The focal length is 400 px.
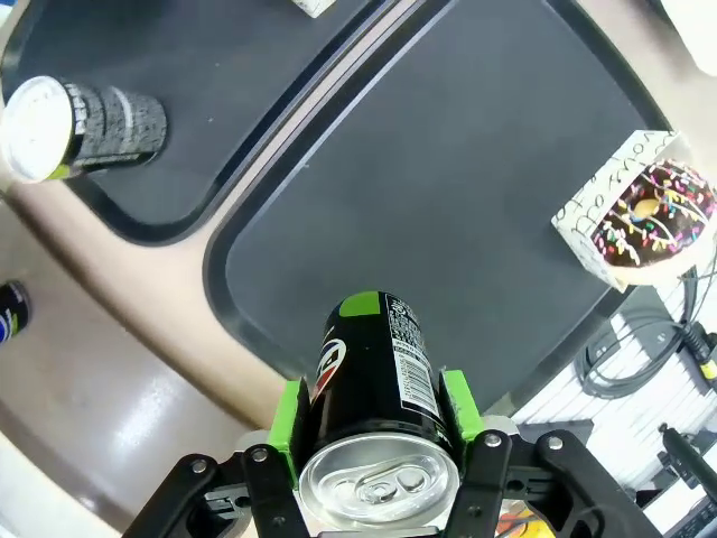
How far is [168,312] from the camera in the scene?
0.288m

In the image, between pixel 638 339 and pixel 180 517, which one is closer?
pixel 180 517

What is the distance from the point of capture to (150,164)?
249 millimetres

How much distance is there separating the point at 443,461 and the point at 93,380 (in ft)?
1.124

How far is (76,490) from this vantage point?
349 millimetres

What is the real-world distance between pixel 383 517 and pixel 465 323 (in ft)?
0.662

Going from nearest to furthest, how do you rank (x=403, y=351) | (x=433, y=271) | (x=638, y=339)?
(x=403, y=351) → (x=433, y=271) → (x=638, y=339)

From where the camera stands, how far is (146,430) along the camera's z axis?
1.068 ft

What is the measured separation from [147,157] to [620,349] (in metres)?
0.565

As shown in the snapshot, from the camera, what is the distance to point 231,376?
307 mm

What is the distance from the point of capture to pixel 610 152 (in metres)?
0.251

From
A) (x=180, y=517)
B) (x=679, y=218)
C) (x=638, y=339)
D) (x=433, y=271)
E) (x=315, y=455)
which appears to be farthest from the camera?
(x=638, y=339)

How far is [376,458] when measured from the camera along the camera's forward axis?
102mm

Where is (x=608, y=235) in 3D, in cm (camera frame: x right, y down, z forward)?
(14.9, -3.3, 21.7)

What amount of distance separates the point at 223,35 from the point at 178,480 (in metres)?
0.259

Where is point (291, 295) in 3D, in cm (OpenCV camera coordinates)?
(-5.3, 0.4, 28.4)

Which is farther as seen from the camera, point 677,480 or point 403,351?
point 677,480

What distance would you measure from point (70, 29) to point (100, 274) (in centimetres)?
20.4

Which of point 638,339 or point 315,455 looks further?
point 638,339

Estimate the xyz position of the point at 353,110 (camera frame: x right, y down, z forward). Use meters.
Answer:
(-0.008, -0.115, 0.242)

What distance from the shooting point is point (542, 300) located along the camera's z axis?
0.290 meters

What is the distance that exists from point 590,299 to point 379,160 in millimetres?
198

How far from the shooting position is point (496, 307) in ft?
0.955
